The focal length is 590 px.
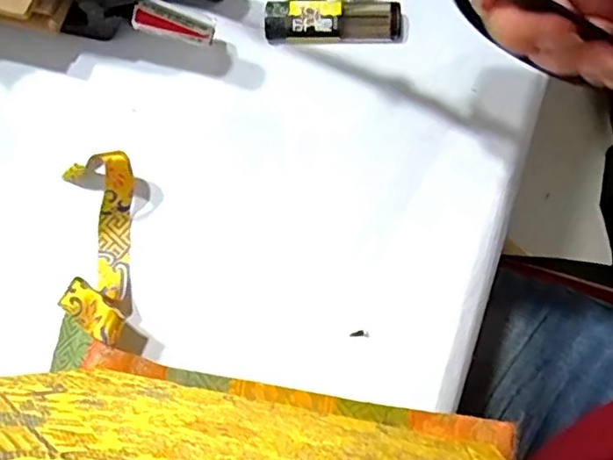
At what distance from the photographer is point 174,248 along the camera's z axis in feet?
1.055

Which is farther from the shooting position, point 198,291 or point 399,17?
point 399,17

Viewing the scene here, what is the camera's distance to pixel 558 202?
1101mm

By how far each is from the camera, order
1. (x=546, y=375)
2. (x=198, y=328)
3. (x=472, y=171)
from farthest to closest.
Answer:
(x=546, y=375), (x=472, y=171), (x=198, y=328)

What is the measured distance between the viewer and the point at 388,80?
1.166 feet

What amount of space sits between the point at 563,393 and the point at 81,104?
37.3cm

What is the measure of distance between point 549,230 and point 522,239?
1.98 inches

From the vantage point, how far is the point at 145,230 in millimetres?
322

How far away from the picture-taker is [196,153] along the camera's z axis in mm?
339

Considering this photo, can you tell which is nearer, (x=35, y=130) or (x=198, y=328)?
(x=198, y=328)

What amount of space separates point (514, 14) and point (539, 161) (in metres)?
0.887

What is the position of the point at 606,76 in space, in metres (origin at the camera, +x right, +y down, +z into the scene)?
(0.123, -0.063, 0.244)

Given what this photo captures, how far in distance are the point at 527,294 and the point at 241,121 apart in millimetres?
278

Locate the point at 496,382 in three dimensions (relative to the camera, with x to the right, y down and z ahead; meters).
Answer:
(0.137, 0.110, 0.429)

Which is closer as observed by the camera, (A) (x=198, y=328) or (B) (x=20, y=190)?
(A) (x=198, y=328)

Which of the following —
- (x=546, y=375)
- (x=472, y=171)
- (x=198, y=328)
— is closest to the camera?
(x=198, y=328)

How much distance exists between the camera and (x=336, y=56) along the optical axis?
0.354 metres

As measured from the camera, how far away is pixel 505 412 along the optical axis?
0.415 m

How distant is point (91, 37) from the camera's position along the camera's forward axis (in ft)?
1.178

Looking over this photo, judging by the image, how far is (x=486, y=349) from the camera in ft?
1.445

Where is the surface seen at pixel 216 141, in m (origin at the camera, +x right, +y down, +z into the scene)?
(-0.052, -0.051, 0.341)

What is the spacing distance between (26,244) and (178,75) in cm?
13.0

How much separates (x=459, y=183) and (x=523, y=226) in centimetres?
87.0
